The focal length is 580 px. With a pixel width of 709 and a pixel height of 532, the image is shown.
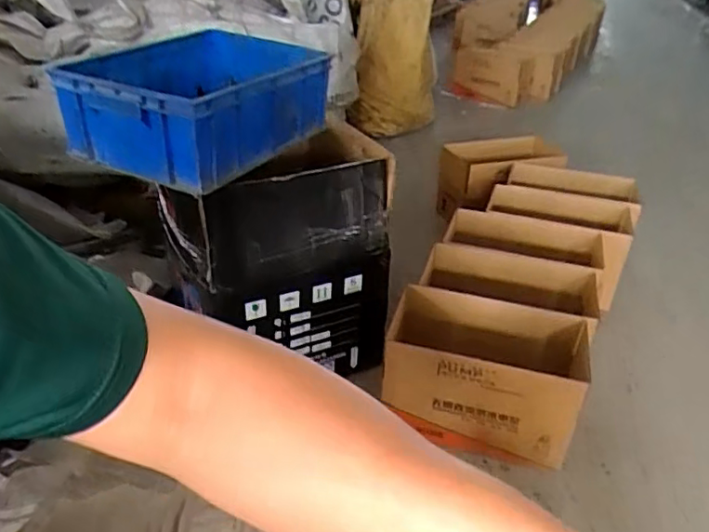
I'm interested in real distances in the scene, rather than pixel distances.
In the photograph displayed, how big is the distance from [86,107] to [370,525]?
769mm

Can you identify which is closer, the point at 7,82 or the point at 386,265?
the point at 386,265

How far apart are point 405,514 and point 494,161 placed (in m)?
1.502

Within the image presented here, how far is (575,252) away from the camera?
1307 millimetres

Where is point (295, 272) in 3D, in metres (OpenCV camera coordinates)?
(-0.102, 0.012, 0.998)

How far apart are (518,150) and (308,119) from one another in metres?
0.888

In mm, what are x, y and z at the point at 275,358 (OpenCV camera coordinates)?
(-46, 54, 340)

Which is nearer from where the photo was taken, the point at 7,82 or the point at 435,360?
the point at 435,360

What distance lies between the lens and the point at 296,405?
328 millimetres

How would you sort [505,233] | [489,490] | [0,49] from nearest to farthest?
[489,490] → [505,233] → [0,49]

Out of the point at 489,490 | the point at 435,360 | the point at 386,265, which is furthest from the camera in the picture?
the point at 386,265

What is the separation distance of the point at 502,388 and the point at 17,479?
2.446ft

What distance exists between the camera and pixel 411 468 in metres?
0.317

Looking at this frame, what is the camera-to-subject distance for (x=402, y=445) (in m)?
0.326

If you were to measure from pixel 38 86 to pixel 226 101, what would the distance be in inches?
34.17

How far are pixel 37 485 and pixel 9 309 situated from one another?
2.346ft

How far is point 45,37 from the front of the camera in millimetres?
1513

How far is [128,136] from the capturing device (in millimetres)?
852

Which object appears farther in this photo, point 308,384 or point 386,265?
point 386,265

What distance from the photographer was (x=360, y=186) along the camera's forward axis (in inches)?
39.07

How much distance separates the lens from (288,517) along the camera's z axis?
31.9 cm

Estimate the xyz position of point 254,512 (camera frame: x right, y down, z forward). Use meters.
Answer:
(-0.056, 0.138, 0.327)

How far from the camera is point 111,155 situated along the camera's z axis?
2.919 feet
